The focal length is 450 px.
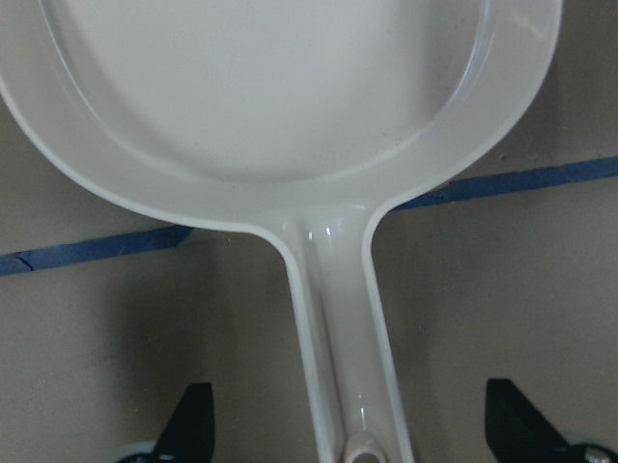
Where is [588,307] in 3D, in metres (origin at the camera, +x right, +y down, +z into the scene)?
(0.135, 0.036, 0.218)

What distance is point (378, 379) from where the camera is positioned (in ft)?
0.584

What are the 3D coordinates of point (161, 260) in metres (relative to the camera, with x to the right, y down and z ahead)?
(-0.068, 0.013, 0.203)

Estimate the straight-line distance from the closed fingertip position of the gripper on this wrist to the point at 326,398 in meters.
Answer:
0.016

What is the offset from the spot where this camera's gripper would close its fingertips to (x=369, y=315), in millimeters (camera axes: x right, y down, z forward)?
(11, -25, 18)

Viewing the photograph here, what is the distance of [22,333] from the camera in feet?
0.665

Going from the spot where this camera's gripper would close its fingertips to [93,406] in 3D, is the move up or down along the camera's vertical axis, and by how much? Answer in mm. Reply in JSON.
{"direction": "down", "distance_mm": 23}

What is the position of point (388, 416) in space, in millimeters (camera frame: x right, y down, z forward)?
(31, 73, 178)

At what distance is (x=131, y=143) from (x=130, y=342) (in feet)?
0.297

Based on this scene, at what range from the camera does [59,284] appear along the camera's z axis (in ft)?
0.660

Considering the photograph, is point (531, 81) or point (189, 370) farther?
point (189, 370)

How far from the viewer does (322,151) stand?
0.202 metres

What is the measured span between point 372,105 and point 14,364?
20.1 centimetres

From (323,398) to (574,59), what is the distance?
18.8cm

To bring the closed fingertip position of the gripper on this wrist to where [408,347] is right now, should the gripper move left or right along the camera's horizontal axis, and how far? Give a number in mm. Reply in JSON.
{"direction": "right", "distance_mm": 34}

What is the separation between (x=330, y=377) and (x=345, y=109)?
11.5 cm

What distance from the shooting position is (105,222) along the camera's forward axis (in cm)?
20.0

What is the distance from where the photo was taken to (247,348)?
8.25 inches

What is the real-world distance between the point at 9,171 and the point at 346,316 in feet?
0.520

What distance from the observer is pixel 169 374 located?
0.684ft

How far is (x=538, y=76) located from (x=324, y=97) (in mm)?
90

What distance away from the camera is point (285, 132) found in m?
0.199

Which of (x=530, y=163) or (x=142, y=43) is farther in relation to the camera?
(x=530, y=163)

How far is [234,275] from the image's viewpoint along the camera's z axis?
206 millimetres
